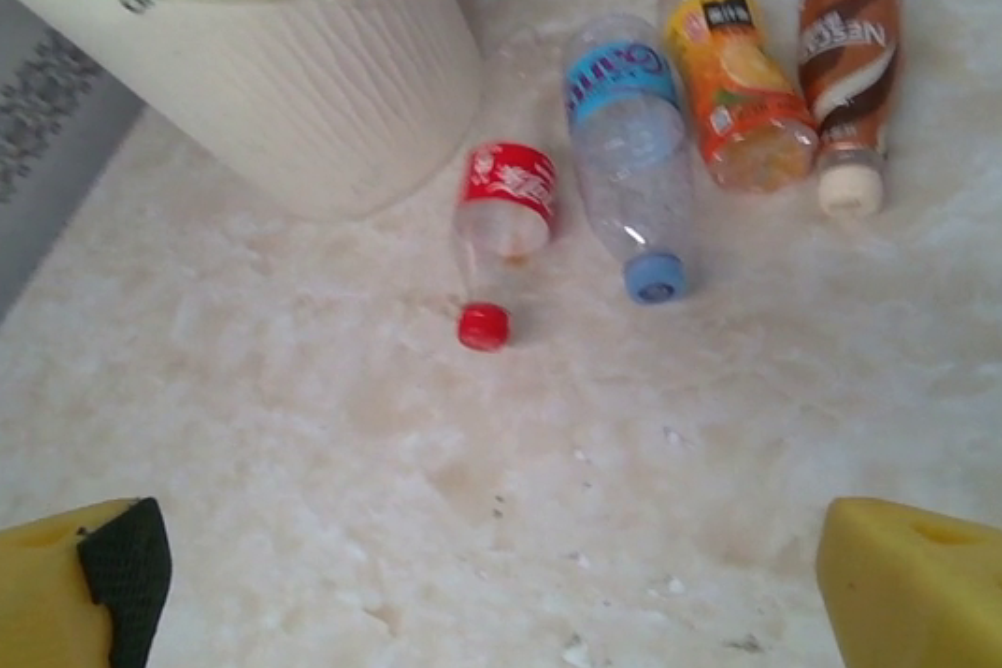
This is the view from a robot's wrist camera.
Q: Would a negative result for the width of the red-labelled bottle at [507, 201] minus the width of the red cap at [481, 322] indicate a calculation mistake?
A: yes
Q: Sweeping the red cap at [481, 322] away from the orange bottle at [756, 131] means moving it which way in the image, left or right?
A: left
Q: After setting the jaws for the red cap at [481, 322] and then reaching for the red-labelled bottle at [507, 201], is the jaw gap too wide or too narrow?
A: too narrow
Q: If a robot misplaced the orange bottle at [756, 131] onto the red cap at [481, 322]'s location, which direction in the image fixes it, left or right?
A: right
